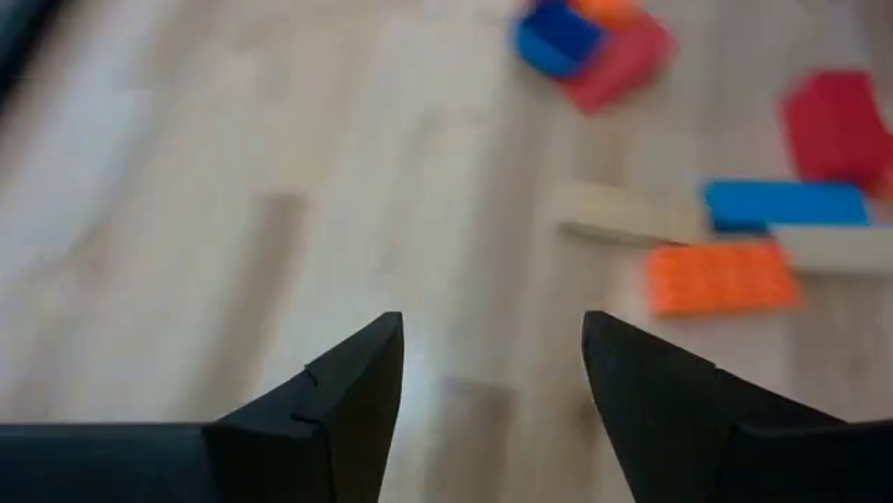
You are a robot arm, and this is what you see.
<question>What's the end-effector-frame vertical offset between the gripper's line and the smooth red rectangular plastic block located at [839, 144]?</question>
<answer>up by 1.2 in</answer>
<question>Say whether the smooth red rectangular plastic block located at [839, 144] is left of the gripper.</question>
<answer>nope</answer>
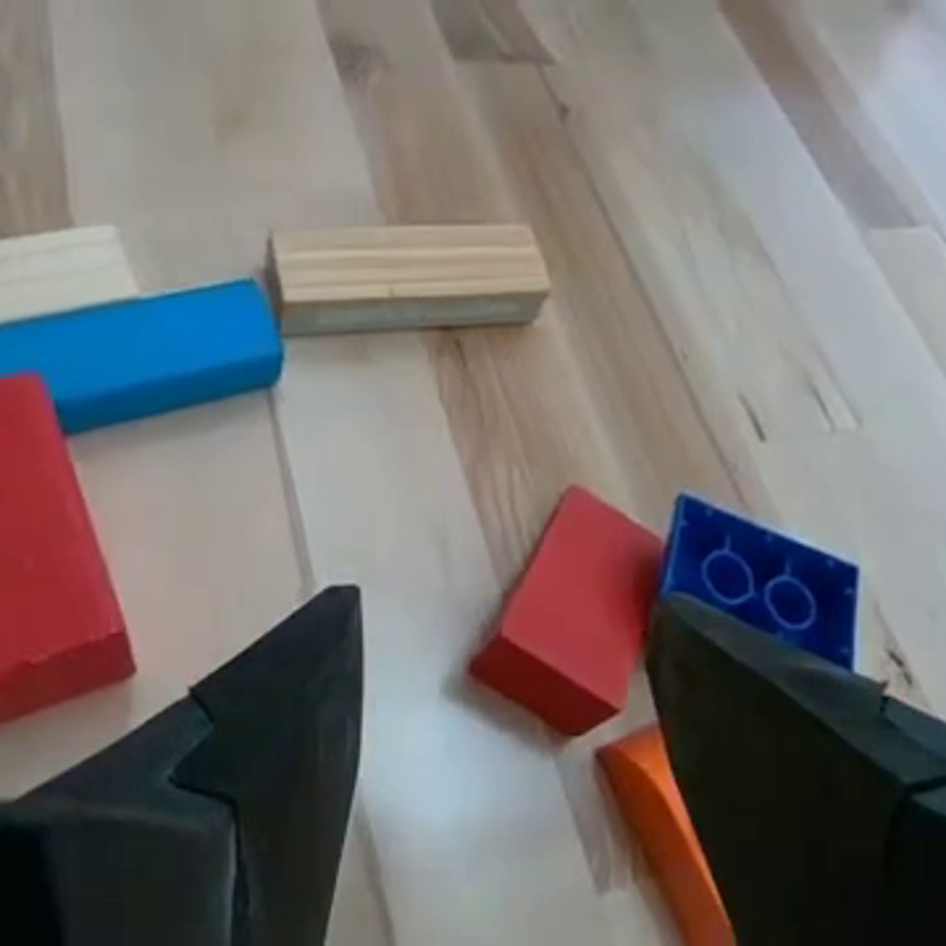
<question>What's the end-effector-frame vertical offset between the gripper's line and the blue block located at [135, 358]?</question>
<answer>up by 0.5 in</answer>
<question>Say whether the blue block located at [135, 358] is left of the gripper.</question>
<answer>yep</answer>
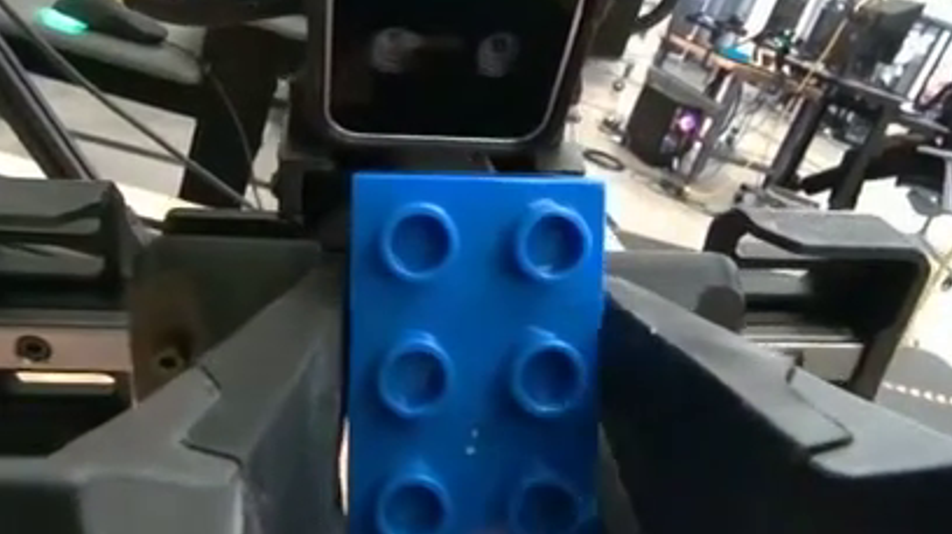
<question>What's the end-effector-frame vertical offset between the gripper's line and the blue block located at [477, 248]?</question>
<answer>up by 0.5 in</answer>
